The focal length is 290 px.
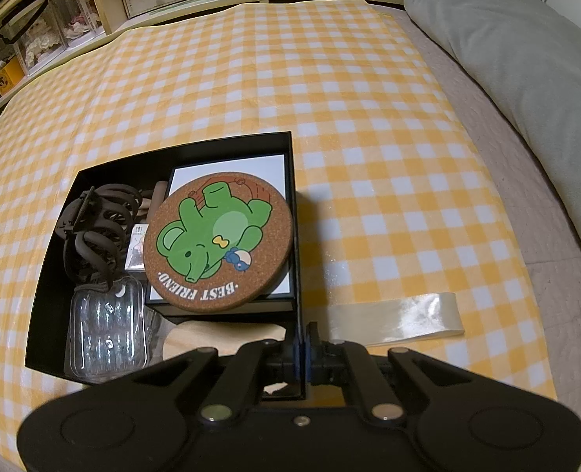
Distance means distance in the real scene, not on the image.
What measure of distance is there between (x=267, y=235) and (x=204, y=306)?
5.3 centimetres

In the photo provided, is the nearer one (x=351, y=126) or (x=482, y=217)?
(x=482, y=217)

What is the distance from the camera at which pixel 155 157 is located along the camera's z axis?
0.210 meters

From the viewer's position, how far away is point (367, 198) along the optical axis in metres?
0.247

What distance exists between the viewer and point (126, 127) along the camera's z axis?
1.044 ft

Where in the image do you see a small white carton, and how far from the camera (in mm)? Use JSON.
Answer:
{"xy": [135, 247], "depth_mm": 195}

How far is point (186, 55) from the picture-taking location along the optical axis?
38.0cm

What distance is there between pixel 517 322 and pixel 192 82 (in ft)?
1.505

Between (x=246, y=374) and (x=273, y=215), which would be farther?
(x=273, y=215)

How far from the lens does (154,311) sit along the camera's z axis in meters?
0.186

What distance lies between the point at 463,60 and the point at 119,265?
0.498m

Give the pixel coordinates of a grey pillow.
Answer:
[533,63]

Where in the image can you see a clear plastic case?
(106, 333)

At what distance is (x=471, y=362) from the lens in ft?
0.569

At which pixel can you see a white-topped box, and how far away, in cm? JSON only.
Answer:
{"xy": [275, 169], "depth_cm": 20.2}

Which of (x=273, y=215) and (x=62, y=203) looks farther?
(x=62, y=203)

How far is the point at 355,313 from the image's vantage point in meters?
0.201

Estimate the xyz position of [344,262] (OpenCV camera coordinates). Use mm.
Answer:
(42, 20, 222)

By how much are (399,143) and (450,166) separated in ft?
0.190

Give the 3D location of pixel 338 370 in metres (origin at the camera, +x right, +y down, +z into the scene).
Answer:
(0.015, 0.043, 0.086)

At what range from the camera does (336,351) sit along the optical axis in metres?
0.094

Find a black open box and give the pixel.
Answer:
(47, 267)
